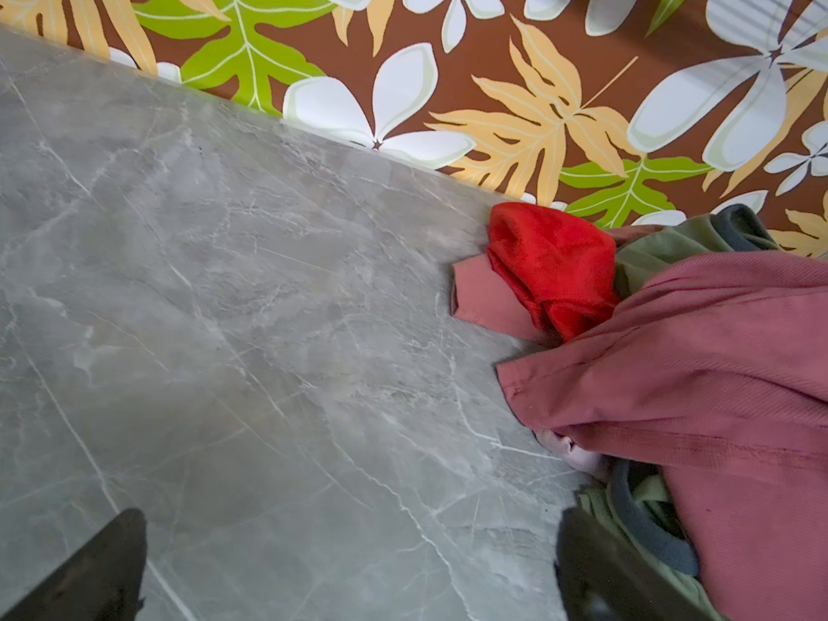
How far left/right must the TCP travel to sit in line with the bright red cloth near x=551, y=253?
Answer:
Lining my fingers up with the bright red cloth near x=551, y=253 takes a sideways move of 7.3 in to the right.
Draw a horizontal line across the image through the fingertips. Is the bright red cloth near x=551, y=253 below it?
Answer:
No.
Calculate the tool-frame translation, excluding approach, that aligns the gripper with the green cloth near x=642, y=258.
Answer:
To line the gripper up with the green cloth near x=642, y=258 in its own frame, it should move 10.6 in to the right and 2.2 in down.
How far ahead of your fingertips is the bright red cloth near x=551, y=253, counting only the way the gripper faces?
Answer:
In the pointing direction, the distance still to close between the jaws and the bright red cloth near x=551, y=253 is 11.5 in.
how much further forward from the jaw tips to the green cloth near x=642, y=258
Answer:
Along the gripper's pointing direction, the green cloth near x=642, y=258 lies ahead of the fingertips by 11.5 in.
